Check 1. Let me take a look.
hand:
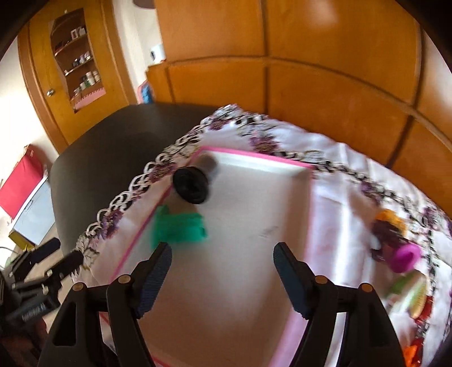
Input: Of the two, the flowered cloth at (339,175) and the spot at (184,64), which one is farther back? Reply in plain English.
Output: the spot at (184,64)
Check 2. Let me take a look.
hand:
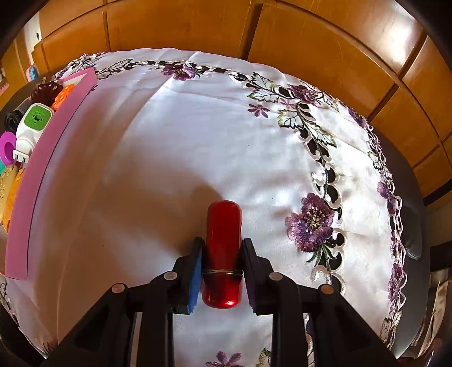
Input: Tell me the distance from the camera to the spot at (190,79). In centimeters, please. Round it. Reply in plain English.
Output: 21 centimetres.
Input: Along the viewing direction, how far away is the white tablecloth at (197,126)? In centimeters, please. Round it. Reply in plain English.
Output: It's about 17 centimetres away.
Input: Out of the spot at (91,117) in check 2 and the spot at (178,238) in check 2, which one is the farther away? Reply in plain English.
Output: The spot at (91,117) in check 2 is the more distant one.
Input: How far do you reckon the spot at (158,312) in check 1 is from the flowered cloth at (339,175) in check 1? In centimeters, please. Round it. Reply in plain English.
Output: 35 centimetres
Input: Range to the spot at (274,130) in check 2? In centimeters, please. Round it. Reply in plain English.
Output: Roughly 19 centimetres.
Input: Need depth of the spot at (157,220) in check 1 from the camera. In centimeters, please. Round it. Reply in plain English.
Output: The spot at (157,220) in check 1 sits about 19 centimetres away.
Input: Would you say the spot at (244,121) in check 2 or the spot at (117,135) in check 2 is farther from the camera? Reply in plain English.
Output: The spot at (244,121) in check 2 lies farther out.
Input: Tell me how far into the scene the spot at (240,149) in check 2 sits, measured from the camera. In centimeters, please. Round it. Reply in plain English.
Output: Roughly 17 centimetres from the viewpoint.
